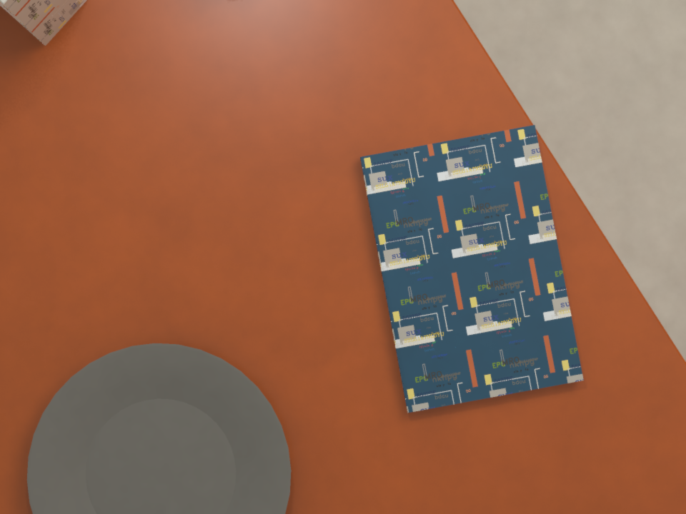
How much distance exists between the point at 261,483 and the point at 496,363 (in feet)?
0.793

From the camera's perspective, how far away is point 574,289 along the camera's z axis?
1686 millimetres

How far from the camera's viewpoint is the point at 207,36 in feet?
5.571

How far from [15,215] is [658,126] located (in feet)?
3.482

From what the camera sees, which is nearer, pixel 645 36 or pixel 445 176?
pixel 445 176

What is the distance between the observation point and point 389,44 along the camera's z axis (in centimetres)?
169.7

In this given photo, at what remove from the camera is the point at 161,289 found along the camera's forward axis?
5.533 feet

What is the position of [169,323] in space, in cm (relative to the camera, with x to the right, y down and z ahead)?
(-16.0, 6.1, 168.5)

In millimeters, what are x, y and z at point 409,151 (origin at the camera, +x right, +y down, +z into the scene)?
(62, -97, 1681)

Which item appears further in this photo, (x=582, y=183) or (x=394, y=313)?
(x=582, y=183)

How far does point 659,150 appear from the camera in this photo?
2.448 m

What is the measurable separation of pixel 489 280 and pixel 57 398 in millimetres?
410

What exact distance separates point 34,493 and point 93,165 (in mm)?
307

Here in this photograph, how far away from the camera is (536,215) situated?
66.06 inches

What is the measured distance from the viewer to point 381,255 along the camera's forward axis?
1.676 meters

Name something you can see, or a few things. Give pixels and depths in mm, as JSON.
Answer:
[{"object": "book", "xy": [471, 268], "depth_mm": 1676}]

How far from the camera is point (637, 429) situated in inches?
66.11

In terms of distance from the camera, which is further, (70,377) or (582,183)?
(582,183)
